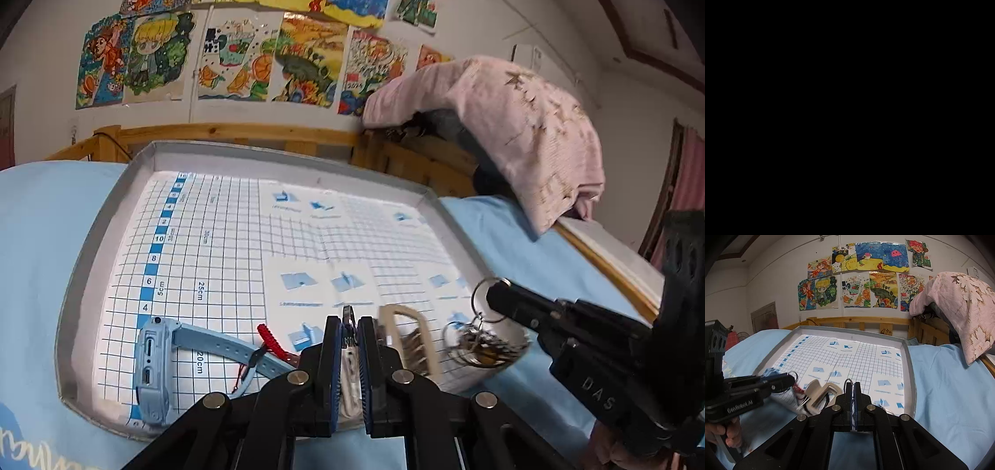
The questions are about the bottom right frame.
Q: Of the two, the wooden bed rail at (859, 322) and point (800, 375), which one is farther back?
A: That's the wooden bed rail at (859, 322).
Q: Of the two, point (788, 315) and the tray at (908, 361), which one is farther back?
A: That's point (788, 315).
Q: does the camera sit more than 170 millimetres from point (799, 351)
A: Yep.
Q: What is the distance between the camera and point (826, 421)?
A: 6.1 centimetres from the camera.
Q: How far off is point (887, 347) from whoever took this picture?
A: 30.3 centimetres, roughly.
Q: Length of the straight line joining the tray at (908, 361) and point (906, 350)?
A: approx 4.1 centimetres
